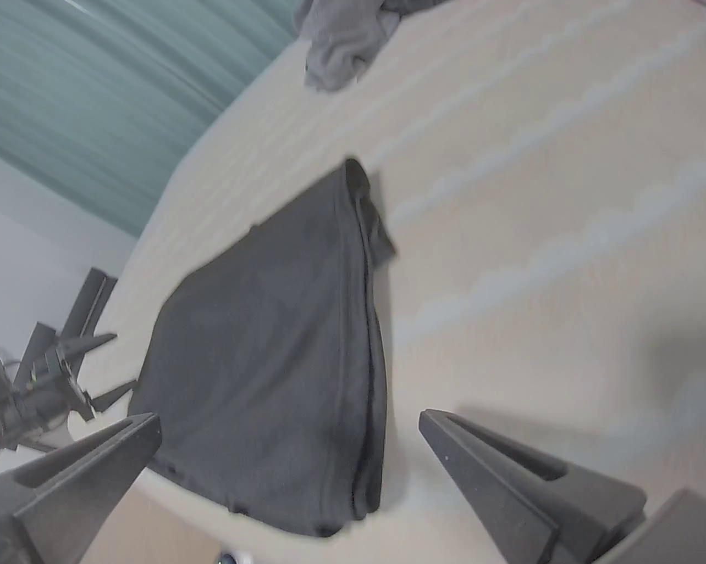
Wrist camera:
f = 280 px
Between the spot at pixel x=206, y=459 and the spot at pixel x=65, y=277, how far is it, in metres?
~2.669 metres
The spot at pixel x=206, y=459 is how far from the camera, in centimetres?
~15.8 centimetres
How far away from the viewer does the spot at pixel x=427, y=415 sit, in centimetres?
~9.7 centimetres
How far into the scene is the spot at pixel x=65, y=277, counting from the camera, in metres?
~1.589 metres
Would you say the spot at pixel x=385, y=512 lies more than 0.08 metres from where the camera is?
yes
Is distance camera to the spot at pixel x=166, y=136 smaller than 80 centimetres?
no
